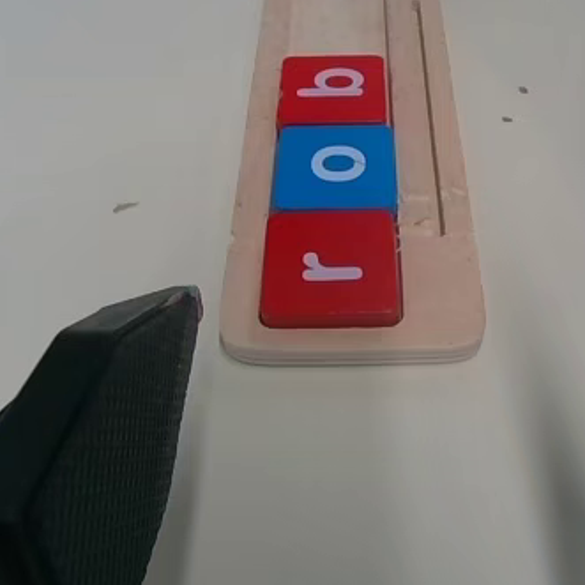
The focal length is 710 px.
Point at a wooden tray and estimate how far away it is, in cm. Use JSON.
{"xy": [329, 4], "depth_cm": 27.1}
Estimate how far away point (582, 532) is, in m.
0.15
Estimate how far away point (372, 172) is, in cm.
20.2
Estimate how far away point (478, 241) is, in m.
0.20
